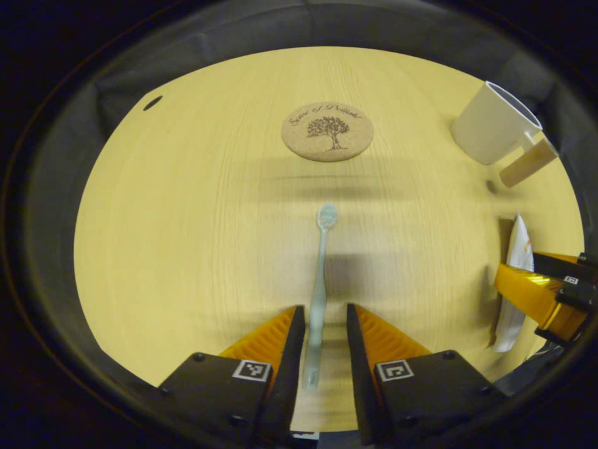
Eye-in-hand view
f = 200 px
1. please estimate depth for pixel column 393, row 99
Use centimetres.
19.8 cm
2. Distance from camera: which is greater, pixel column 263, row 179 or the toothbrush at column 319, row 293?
Pixel column 263, row 179
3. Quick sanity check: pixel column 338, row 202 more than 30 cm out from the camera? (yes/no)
No
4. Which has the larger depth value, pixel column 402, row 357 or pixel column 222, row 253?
Pixel column 222, row 253
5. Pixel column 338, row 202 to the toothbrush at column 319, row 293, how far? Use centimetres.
9.1 cm
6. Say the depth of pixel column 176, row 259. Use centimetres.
17.9 cm
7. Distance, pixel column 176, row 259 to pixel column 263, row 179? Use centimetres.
13.3 cm
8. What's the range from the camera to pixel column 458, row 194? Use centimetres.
15.7 cm
